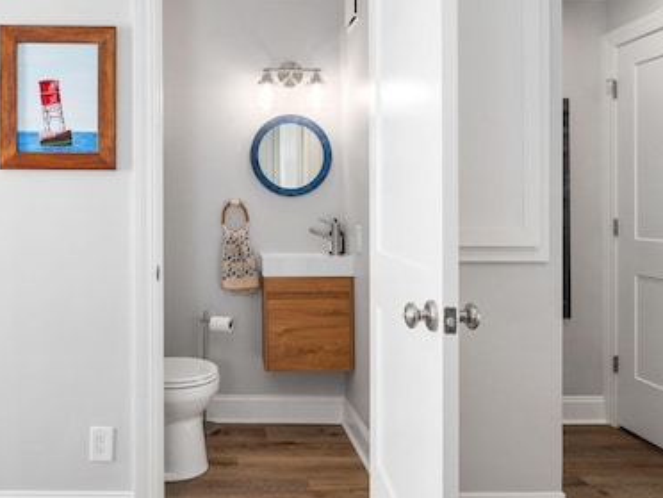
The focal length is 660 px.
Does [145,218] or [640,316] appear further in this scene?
[640,316]

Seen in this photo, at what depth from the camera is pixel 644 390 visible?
3.41 metres

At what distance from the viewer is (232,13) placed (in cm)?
345

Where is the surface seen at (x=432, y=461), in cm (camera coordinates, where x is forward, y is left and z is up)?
(154, -22, -47)

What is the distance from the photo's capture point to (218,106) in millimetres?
3487

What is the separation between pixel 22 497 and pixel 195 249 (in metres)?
1.56

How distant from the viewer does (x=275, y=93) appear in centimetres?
351

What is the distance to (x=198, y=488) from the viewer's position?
2.70 metres

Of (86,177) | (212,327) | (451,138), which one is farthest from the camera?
(212,327)

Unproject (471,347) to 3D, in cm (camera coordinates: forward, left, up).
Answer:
(236, -48, -34)

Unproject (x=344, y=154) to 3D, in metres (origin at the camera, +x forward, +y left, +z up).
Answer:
(3.52, -0.07, 0.51)

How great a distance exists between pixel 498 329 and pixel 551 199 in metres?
0.49

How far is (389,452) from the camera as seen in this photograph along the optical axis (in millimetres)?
2062

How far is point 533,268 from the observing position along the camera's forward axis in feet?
7.76

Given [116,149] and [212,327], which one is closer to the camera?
[116,149]

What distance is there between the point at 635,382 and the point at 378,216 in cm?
202

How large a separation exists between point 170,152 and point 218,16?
0.78 m

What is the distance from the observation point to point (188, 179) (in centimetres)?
350

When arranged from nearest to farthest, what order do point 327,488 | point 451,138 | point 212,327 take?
point 451,138, point 327,488, point 212,327

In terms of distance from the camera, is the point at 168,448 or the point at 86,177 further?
the point at 168,448

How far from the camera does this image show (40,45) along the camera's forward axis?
215cm

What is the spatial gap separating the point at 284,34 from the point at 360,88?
77cm

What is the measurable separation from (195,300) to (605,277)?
2.18 metres
